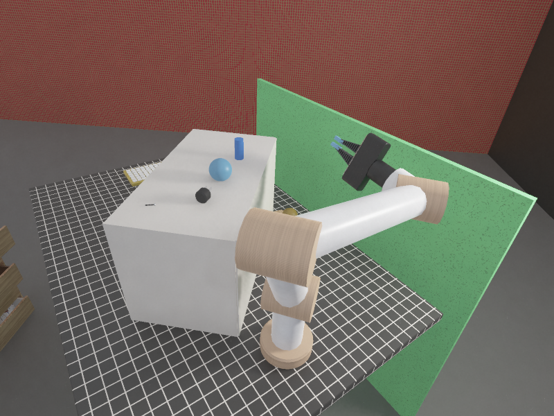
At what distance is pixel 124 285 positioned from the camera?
0.792 metres

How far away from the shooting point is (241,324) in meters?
0.848

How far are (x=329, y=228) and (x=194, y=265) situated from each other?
0.335 meters

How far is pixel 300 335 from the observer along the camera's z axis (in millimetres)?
770

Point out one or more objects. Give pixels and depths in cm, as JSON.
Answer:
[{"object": "ball", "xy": [220, 169], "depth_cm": 81.7}, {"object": "cylinder", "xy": [239, 148], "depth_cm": 93.5}, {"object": "charger", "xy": [203, 195], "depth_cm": 75.3}]

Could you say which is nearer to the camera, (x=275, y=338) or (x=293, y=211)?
(x=275, y=338)

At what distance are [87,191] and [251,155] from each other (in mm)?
762

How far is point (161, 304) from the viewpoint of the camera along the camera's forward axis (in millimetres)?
810

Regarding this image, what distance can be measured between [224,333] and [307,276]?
474mm

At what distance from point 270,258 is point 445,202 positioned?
17.56 inches

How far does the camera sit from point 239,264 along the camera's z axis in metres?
0.481

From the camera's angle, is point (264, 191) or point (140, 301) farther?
point (264, 191)

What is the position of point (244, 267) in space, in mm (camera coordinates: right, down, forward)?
(-45, 83, 482)

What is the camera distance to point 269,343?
2.586 feet

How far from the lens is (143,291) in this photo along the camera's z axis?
2.606 feet

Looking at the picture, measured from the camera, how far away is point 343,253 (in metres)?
1.109

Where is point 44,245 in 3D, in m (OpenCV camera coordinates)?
(-0.728, 0.116, 1.077)

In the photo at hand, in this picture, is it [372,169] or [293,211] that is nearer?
[372,169]
